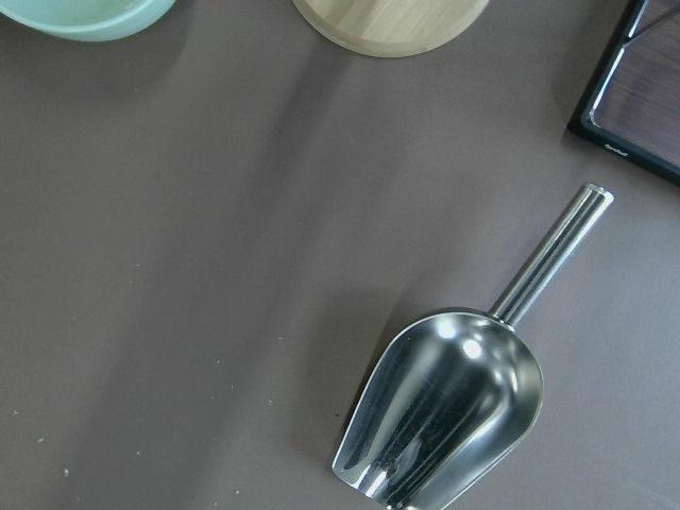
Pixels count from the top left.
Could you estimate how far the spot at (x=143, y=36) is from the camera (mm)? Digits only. 324
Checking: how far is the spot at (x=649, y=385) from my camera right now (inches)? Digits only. 12.9
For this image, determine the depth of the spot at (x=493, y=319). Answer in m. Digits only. 0.280
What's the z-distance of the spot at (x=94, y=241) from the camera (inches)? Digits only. 12.7
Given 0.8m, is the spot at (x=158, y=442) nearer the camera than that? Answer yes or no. Yes.
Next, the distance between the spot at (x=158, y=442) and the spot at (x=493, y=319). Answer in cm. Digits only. 22.8
